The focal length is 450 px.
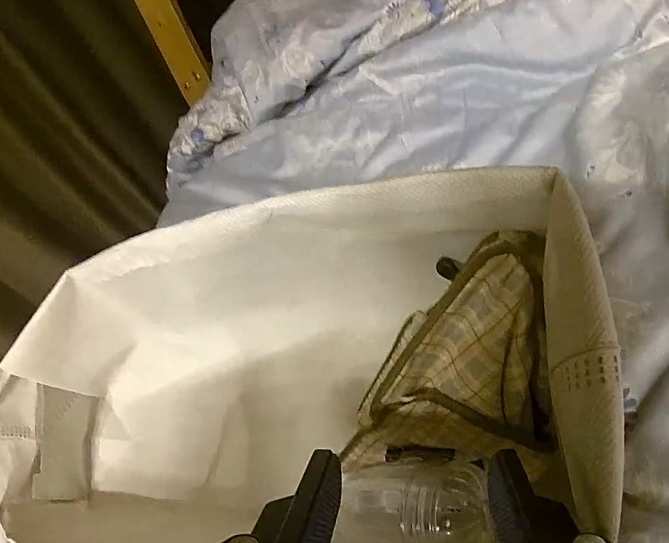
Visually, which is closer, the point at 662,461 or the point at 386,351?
the point at 662,461

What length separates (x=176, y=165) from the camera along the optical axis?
56.3 cm

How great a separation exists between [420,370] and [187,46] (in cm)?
71.9

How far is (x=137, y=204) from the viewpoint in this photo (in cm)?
129.8

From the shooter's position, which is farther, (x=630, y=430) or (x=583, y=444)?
(x=630, y=430)

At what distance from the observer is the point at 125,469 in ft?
0.838

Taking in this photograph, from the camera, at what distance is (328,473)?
10.0 centimetres

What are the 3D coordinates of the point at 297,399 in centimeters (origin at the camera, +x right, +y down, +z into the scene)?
(-2.1, 6.6, 22.8)

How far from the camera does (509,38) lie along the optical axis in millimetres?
300

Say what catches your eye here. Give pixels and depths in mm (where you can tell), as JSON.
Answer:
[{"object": "clear ribbed plastic jar", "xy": [421, 512]}, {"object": "plaid pouch", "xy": [479, 346], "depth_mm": 142}]

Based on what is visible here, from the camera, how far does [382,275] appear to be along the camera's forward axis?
0.193 meters

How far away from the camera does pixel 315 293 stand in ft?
0.697

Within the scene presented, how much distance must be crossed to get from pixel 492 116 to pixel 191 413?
11.67 inches

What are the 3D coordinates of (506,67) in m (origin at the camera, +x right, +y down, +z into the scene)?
(0.128, -0.171, 0.316)

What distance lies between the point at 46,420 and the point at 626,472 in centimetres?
32.2

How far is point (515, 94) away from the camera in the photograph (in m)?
0.312

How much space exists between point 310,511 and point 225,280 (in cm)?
14.7

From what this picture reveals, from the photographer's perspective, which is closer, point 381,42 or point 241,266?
point 241,266
